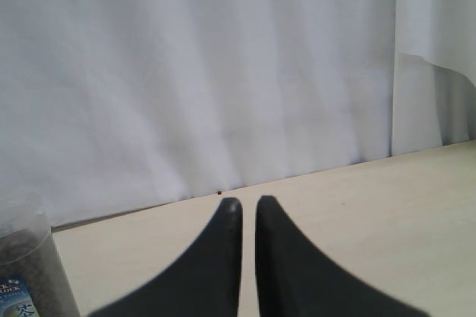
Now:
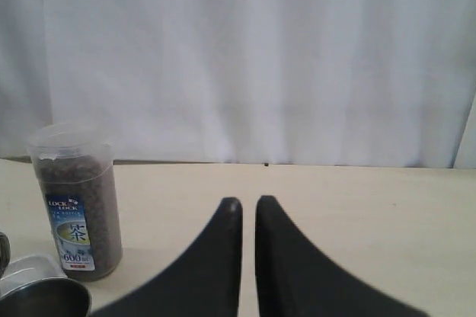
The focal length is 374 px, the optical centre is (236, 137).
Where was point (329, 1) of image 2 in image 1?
[241, 26]
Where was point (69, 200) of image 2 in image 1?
[9, 281]
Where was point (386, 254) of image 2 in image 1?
[345, 254]
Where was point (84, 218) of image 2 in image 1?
[29, 296]
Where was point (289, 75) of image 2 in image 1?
[221, 102]
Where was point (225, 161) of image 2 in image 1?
[179, 198]
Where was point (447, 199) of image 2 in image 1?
[391, 186]
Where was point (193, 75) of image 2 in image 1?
[127, 121]
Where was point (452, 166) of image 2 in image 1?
[390, 155]
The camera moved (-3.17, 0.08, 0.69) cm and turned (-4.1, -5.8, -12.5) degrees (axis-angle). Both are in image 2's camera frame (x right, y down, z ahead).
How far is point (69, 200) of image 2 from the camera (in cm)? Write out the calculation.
In image 1: (9, 281)
Lens distortion: small
With the camera's turn undone = (9, 281) rotated by (4.1, 5.8, 12.5) degrees = (41, 200)
Disparity in x = 41 - 69 = -28 px
Pixels from centre = 41 - 236 = -195 px
Depth = (focal length * move right - pixels from centre * move ahead) / disparity = (374 * (-3.17) - (-195) * 0.69) / (-28) = (-1185.58 - (-134.55)) / (-28) = -1051.03 / (-28) = 37.5 cm
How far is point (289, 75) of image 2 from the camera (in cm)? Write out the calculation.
In image 1: (221, 102)
Lens distortion: small
With the camera's turn undone = (221, 102) rotated by (4.1, 5.8, 12.5) degrees = (270, 77)
Disparity in x = 270 - 289 = -19 px
Pixels from centre = 270 - 236 = 34 px
Depth = (focal length * move right - pixels from centre * move ahead) / disparity = (374 * (-3.17) - 34 * 0.69) / (-19) = (-1185.58 - 23.46) / (-19) = -1209.04 / (-19) = 63.6 cm
